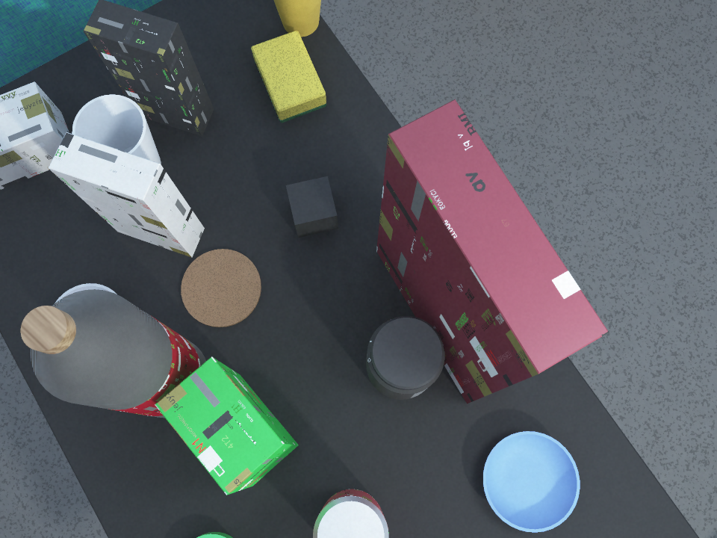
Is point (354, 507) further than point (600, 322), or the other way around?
point (354, 507)

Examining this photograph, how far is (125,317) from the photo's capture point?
523mm

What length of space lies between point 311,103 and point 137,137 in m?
0.205

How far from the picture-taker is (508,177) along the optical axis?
1.660 m

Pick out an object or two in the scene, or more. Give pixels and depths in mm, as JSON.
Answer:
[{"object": "coaster", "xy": [221, 288], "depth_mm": 777}, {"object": "jar", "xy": [404, 357], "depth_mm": 658}]

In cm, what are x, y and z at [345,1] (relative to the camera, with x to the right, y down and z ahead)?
(-3.3, -68.4, 178.0)

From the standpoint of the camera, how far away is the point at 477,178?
1.604ft

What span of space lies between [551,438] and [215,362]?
35.5cm

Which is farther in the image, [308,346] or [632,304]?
[632,304]

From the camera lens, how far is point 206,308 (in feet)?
2.530

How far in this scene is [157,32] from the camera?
2.177 feet

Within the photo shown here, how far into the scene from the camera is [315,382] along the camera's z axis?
75.5 centimetres

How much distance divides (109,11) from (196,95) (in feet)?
0.426

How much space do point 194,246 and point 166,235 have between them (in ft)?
0.229

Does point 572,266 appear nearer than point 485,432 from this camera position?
No

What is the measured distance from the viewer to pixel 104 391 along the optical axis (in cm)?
51.4

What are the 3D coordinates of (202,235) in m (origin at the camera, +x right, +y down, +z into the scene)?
(-0.178, -0.039, 0.797)

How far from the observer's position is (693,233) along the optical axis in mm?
1626
